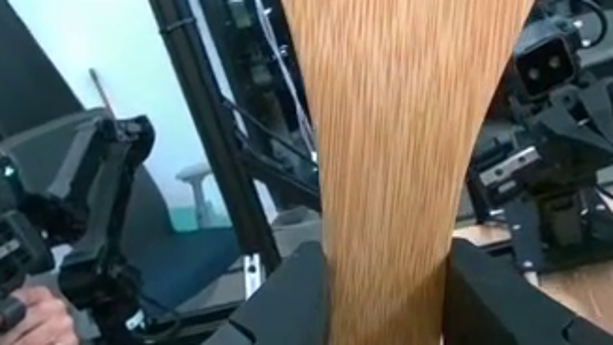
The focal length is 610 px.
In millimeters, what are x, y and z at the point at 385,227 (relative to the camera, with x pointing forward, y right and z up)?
(102, 13, -9)

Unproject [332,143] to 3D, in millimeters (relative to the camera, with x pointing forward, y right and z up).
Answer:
(99, 4, 5)

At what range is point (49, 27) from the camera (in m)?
3.36

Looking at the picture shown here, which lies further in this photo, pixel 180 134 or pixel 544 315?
pixel 180 134

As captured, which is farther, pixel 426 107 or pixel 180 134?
pixel 180 134

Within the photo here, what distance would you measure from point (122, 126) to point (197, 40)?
0.30m

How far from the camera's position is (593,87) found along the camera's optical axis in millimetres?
468

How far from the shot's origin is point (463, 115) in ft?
0.32

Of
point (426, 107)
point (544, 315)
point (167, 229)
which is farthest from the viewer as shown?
point (167, 229)

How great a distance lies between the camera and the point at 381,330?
10.7 centimetres

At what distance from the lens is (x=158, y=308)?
37.28 inches

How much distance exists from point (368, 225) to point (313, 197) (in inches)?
25.80

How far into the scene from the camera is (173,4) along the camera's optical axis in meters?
0.71

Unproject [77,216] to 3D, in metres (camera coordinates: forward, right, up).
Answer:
(0.830, -0.305, -0.059)

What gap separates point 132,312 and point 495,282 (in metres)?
0.88

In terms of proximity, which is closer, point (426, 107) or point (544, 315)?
point (544, 315)

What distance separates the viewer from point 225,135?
2.462 ft

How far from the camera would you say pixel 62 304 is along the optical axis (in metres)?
0.67

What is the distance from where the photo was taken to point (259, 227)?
2.569ft

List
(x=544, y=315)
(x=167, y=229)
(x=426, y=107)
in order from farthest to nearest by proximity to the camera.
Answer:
(x=167, y=229), (x=426, y=107), (x=544, y=315)

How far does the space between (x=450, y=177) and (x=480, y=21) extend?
0.03 metres

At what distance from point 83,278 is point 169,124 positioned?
2269mm
